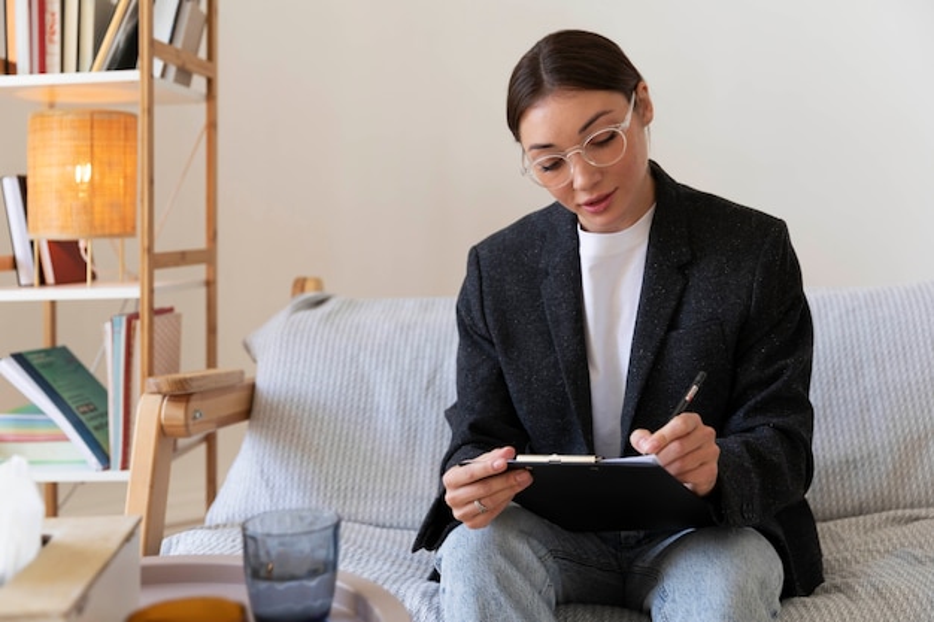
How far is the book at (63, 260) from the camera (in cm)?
223.8
